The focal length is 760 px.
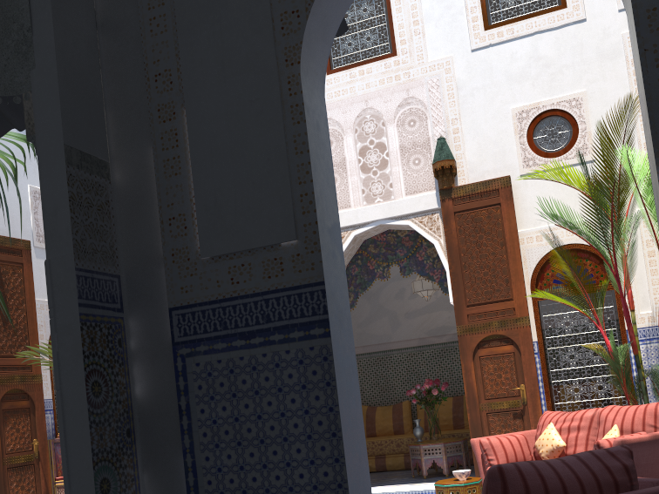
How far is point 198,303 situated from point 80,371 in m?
0.35

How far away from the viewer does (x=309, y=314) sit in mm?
1758

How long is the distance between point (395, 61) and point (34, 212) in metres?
3.39

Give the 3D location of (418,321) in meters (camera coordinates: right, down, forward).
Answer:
(1.02, 0.86, 8.73)

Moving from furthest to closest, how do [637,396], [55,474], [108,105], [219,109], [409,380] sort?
1. [409,380]
2. [55,474]
3. [637,396]
4. [108,105]
5. [219,109]

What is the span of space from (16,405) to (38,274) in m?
1.23

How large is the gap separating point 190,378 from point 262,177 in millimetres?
518

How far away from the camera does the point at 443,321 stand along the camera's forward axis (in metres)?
8.63

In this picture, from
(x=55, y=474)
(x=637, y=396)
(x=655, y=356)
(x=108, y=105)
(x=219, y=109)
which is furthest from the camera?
(x=55, y=474)

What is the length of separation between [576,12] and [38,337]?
512 centimetres

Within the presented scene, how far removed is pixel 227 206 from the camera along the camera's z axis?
6.12 ft

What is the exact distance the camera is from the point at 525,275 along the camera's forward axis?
20.1 ft

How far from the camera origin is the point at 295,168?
5.98 feet

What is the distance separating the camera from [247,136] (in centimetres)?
187

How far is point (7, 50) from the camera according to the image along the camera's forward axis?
5.91 ft

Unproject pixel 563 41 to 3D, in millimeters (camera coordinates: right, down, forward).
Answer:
(1836, -1596, 6321)

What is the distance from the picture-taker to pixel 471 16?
6612 millimetres

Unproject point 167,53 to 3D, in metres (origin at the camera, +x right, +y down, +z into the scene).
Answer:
(-0.41, -0.48, 1.99)

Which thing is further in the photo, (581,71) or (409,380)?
(409,380)

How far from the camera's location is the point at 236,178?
6.13ft

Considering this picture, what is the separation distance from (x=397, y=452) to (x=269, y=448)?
21.1 feet

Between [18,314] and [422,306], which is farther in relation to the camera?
[422,306]

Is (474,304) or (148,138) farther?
(474,304)
